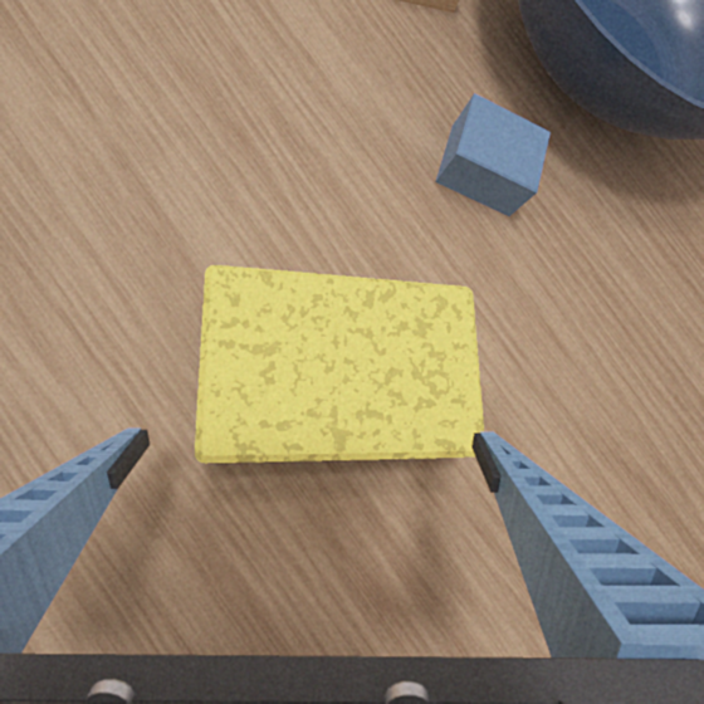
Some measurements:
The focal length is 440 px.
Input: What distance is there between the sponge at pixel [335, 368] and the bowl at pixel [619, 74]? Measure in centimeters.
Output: The segment joining the sponge at pixel [335, 368] and the bowl at pixel [619, 74] has a length of 17.4 cm.
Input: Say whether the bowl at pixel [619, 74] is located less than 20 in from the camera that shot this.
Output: Yes.
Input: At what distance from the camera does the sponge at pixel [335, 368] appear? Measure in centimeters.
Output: In this image, the depth of the sponge at pixel [335, 368] is roughly 14.1 cm.
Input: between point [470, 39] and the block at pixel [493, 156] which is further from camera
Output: Between point [470, 39] and the block at pixel [493, 156], the more distant from the lens is point [470, 39].
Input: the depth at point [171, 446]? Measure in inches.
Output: Seen from the camera, point [171, 446] lies at a depth of 6.2 in.
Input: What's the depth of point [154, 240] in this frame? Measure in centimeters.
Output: Along the camera's viewing axis, point [154, 240] is 17.1 cm out.
